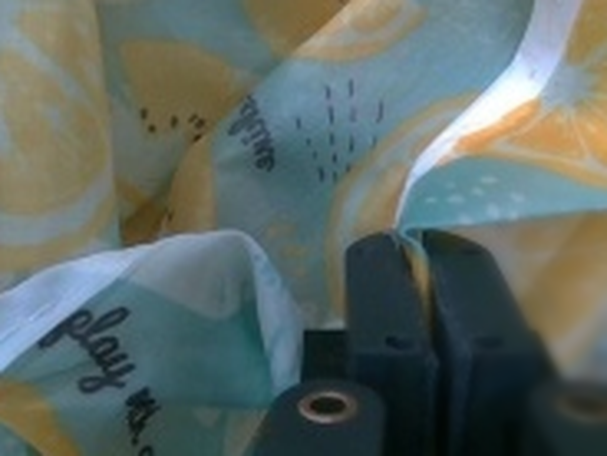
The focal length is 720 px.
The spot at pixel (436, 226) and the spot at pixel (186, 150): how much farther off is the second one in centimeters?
4.7 cm

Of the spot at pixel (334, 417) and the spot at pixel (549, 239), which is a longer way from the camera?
the spot at pixel (549, 239)

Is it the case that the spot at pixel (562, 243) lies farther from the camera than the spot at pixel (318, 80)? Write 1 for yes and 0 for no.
0

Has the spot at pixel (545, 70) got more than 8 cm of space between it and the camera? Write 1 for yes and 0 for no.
1

